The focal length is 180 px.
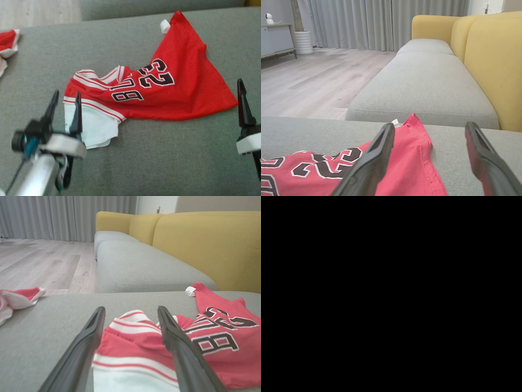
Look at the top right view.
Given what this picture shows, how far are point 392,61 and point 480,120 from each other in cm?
82.3

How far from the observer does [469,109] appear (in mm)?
568

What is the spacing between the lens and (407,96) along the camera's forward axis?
2.130ft

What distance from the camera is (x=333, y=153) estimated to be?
344 mm

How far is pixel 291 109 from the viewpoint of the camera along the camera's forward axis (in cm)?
140.8

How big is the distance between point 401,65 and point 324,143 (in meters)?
0.753

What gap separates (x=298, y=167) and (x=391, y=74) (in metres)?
0.684

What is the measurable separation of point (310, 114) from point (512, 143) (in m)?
1.274

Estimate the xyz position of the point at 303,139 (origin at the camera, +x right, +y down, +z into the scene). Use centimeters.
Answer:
(-18.0, 8.8, 39.8)

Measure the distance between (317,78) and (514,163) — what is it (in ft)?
6.782

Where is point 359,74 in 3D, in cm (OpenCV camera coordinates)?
(-35.3, -26.3, 217.8)

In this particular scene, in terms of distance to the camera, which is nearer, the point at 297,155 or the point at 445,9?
the point at 297,155

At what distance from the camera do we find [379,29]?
3624 mm

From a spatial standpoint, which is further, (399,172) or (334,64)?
(334,64)

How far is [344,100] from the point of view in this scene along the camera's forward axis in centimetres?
150.9

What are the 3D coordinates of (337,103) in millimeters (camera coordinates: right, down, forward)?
(-413, 46, 1476)

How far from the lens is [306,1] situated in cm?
367.9

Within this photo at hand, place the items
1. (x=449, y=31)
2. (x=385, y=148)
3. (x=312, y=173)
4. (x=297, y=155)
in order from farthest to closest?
1. (x=449, y=31)
2. (x=297, y=155)
3. (x=312, y=173)
4. (x=385, y=148)

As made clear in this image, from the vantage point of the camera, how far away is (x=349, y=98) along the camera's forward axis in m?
1.562

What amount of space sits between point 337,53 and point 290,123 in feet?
10.249

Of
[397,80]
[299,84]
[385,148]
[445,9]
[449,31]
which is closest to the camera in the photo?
[385,148]

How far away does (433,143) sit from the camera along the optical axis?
0.359 meters

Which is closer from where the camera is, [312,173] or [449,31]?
[312,173]
